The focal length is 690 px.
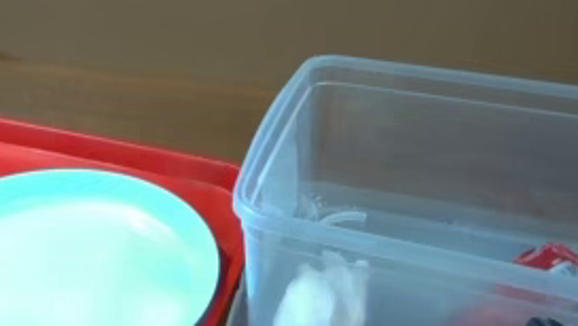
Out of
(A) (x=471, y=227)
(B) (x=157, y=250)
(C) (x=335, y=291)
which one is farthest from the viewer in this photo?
(A) (x=471, y=227)

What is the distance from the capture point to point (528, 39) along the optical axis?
1.909 feet

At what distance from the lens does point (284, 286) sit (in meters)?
0.307

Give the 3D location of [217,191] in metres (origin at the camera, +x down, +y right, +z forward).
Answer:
(0.019, -0.050, 0.468)

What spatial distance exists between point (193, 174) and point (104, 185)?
0.065m

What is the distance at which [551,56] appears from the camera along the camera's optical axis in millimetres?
586

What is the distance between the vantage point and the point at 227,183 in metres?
0.474

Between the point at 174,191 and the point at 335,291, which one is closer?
the point at 335,291

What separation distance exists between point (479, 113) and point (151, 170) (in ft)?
0.723

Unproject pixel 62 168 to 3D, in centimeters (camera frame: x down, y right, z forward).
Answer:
(0.4, -16.4, 48.2)

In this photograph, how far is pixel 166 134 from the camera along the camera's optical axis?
540 millimetres

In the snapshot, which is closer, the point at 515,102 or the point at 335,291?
the point at 335,291

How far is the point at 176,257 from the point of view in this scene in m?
0.399

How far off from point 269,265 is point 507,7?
0.367 m

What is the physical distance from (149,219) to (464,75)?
8.17 inches

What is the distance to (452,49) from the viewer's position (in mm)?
594

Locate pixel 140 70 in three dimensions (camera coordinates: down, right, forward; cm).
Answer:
(-8.8, -14.3, 64.5)

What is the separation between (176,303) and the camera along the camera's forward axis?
1.200ft

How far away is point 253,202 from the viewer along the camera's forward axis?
11.54 inches

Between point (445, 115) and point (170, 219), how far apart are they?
175 mm

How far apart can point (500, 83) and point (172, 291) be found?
219 millimetres

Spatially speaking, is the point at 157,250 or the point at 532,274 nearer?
the point at 532,274

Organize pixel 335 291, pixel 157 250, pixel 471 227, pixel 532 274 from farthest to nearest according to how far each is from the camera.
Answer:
1. pixel 471 227
2. pixel 157 250
3. pixel 335 291
4. pixel 532 274
